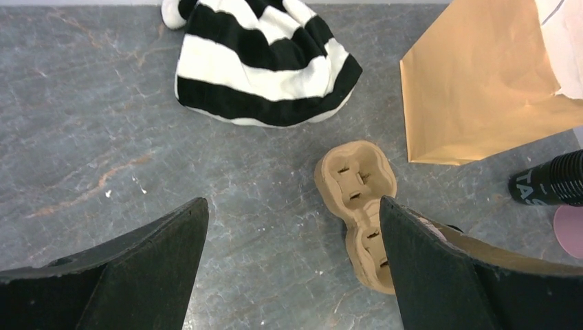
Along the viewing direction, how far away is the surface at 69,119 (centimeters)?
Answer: roughly 43.6 cm
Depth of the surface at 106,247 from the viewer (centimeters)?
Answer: roughly 8.7 cm
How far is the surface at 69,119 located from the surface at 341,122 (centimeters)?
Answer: roughly 42.6 cm
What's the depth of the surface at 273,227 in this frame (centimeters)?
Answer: roughly 46.0 cm
